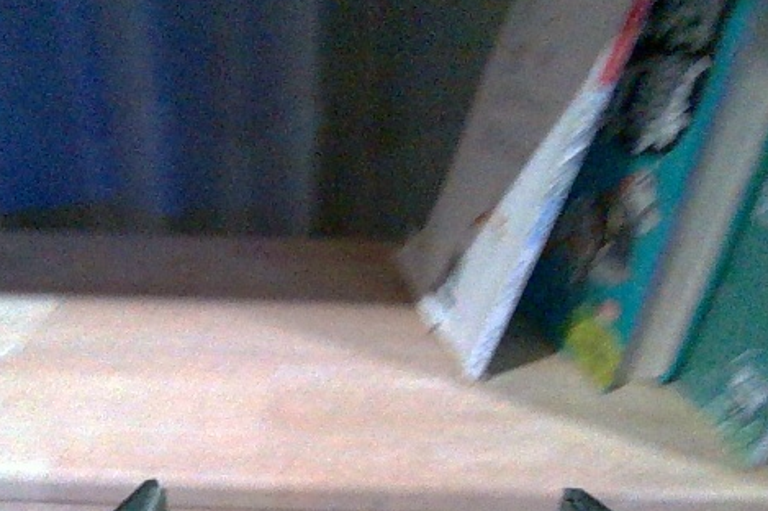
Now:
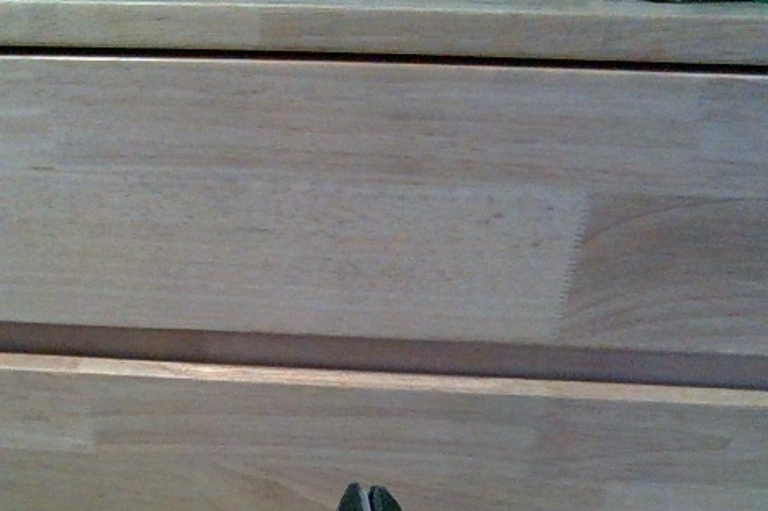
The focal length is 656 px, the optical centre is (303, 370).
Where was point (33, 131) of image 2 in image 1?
out of view
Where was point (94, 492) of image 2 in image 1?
out of view
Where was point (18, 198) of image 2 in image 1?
out of view
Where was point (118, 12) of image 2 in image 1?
out of view
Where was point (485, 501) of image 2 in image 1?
out of view
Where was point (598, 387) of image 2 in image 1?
out of view
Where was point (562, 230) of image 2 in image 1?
out of view
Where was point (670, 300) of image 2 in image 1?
out of view
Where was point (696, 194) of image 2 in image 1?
out of view
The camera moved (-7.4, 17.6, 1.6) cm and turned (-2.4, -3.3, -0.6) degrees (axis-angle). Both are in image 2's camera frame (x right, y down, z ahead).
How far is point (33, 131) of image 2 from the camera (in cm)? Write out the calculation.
Same point in image 1: out of view, so can't triangulate
Depth by eye ≈ 29.0 cm
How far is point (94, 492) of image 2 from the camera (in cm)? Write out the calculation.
Same point in image 1: out of view, so can't triangulate
Depth by eye ≈ 40.6 cm
